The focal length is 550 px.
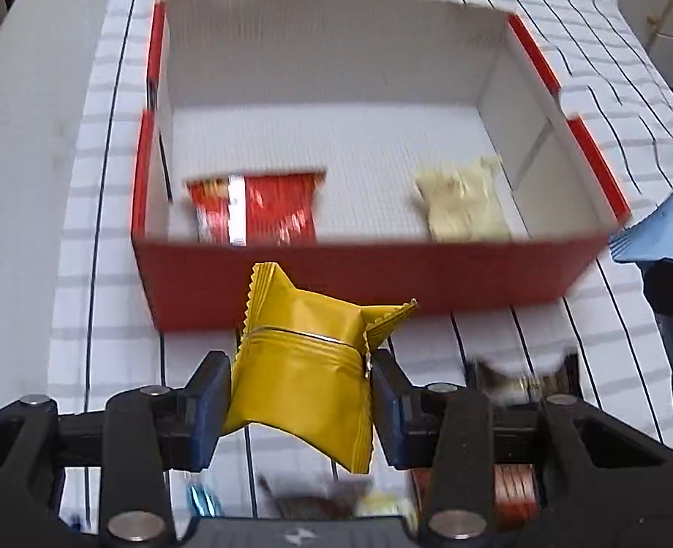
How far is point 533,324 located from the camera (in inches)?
14.67

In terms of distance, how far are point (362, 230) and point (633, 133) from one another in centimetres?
32.2

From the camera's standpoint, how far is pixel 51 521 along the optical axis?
0.057 m

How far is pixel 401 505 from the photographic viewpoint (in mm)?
280

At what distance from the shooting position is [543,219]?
1.274 feet

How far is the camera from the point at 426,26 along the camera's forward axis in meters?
0.399

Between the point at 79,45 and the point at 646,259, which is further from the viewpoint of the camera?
the point at 79,45

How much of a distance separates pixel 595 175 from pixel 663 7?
2.771 feet

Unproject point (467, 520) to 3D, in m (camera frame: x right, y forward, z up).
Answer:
(0.017, 0.063, -0.031)

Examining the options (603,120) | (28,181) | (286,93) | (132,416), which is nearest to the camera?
(132,416)

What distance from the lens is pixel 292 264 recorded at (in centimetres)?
26.6

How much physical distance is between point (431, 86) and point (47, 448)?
1.438 feet

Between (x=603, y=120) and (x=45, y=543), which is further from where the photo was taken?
(x=603, y=120)

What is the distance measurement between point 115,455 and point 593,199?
0.327 m

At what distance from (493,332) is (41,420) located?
0.323 metres

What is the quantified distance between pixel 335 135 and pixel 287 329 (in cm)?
31.5

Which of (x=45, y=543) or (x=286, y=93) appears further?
(x=286, y=93)

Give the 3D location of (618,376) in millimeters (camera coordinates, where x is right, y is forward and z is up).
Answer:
(207, 359, -77)

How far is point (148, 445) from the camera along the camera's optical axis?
3.18 inches

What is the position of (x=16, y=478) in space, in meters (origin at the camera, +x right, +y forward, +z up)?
(-0.045, 0.065, -0.030)

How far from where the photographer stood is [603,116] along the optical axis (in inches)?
19.59

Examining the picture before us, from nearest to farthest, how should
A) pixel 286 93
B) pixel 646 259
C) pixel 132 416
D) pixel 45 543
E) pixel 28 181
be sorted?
1. pixel 45 543
2. pixel 132 416
3. pixel 646 259
4. pixel 28 181
5. pixel 286 93

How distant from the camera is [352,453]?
5.44 inches
